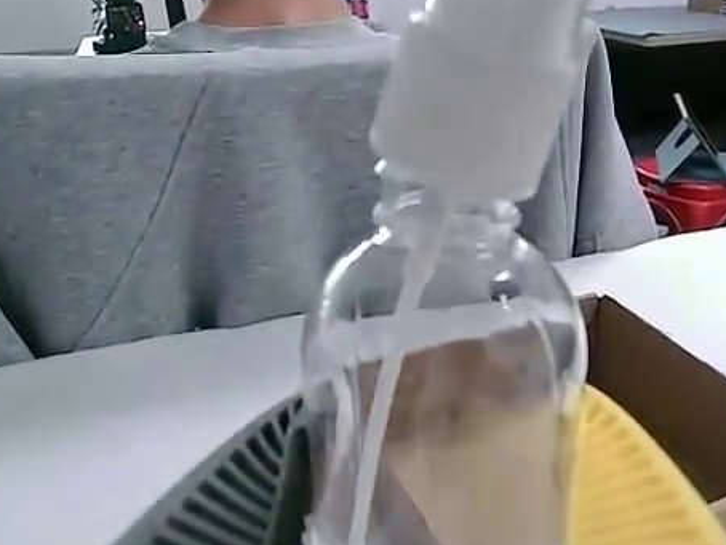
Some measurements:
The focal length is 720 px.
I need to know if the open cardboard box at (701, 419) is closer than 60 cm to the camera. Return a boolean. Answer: True
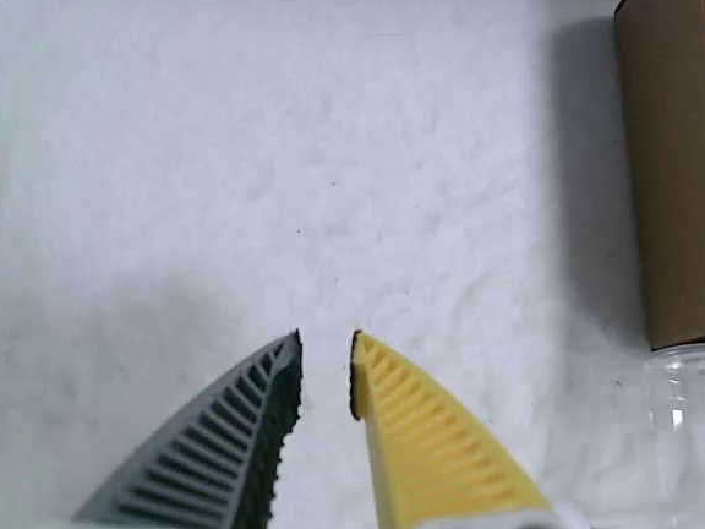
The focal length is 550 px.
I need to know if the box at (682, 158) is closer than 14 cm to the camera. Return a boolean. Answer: False
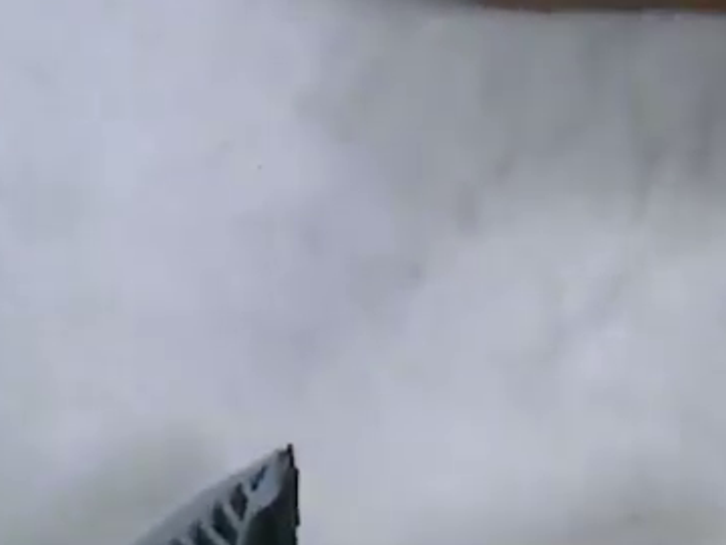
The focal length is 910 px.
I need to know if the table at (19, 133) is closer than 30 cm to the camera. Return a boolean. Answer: True
